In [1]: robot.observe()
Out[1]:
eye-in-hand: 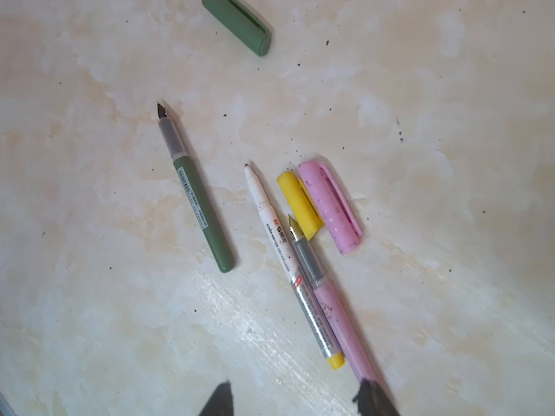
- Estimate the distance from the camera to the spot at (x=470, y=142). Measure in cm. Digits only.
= 18.2
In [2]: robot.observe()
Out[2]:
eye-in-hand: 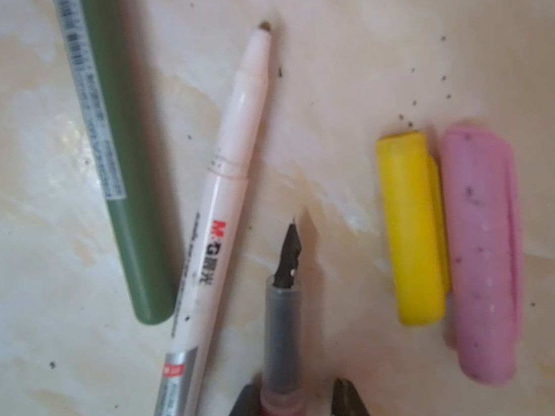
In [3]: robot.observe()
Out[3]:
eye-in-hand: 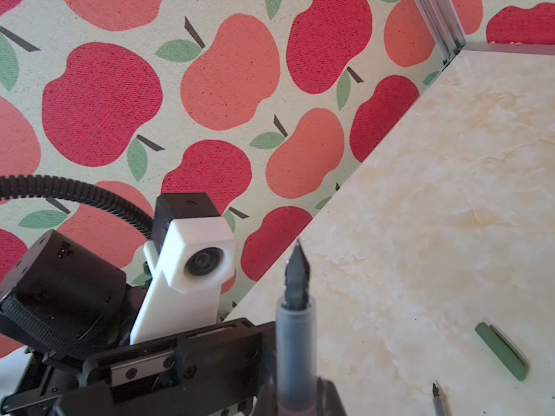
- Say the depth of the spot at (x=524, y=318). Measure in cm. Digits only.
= 32.8
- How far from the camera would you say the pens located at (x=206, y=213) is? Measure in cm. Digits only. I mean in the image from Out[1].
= 22.9
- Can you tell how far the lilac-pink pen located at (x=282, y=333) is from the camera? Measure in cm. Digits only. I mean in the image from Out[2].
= 8.2
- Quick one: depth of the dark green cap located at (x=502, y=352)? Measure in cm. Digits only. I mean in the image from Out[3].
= 31.7
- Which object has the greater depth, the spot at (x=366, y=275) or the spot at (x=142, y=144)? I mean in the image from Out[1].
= spot at (x=142, y=144)
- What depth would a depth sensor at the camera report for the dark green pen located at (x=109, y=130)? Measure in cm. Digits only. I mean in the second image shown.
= 7.2
